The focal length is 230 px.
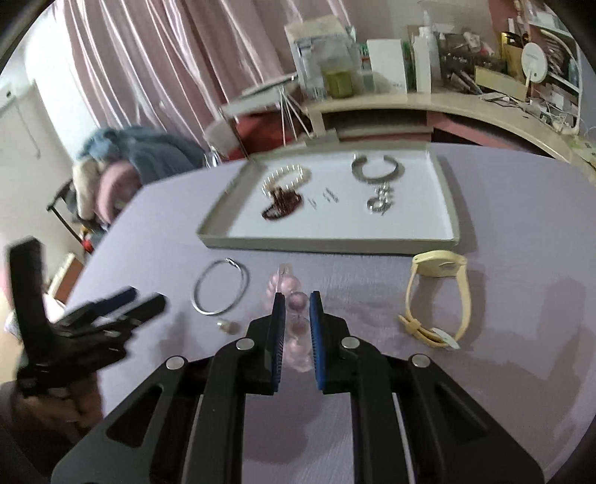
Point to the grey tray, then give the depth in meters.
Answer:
[328, 247], 0.220 meters

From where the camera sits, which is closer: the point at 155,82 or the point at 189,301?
the point at 189,301

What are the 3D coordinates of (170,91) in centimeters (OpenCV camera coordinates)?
(-64.7, -76.7, 85.3)

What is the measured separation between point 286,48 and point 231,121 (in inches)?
18.40

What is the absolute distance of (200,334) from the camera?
0.690ft

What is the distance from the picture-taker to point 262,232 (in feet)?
0.92

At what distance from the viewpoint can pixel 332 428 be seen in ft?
0.41

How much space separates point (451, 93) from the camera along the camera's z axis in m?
0.51

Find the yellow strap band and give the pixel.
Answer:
(440,298)

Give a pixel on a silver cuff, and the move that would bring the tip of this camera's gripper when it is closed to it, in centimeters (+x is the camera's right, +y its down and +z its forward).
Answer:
(377, 168), offset (11.3, -14.1, 17.3)

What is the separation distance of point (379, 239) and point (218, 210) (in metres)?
0.22

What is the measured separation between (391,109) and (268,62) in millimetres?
551

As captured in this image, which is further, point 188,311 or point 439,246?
point 188,311

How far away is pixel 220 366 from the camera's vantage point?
6.2cm

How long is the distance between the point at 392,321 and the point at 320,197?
0.599 ft

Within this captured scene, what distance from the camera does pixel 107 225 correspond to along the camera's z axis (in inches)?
34.28

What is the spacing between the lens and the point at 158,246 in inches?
13.45

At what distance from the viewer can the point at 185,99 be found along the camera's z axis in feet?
2.91

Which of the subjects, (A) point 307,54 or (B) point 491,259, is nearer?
(B) point 491,259

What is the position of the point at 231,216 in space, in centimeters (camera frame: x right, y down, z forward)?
(-9.5, -3.8, 32.1)

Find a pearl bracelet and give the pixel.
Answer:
(286,178)
